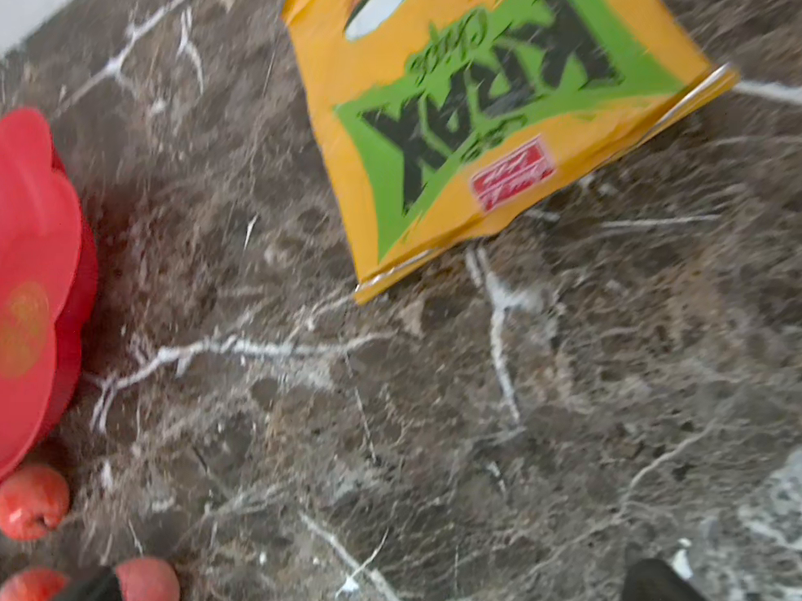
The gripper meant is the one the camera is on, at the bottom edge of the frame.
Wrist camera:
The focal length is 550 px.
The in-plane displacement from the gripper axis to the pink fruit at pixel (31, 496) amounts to 18.5 centimetres left and 13.8 centimetres down.
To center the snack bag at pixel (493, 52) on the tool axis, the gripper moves 4.8 centimetres right and 6.6 centimetres up.
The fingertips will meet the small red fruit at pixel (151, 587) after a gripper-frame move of 10.2 centimetres left, 13.8 centimetres down and 10.0 centimetres forward.
